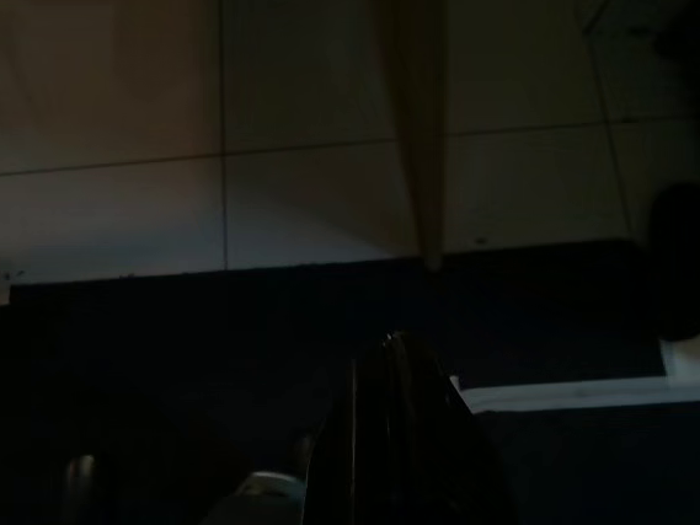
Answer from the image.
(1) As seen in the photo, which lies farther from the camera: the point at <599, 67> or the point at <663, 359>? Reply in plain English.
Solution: It's the point at <599, 67>.
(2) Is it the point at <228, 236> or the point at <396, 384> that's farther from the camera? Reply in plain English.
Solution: The point at <228, 236>.
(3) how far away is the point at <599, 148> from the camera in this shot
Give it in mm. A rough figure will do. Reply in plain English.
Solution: Approximately 542 millimeters.
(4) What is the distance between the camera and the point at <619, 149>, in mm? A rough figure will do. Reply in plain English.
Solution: Somewhere near 543 millimeters.
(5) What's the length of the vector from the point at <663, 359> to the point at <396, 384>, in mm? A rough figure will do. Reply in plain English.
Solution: It's about 490 millimeters.
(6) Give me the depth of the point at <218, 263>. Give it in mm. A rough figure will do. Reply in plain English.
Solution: Depth: 525 millimeters.
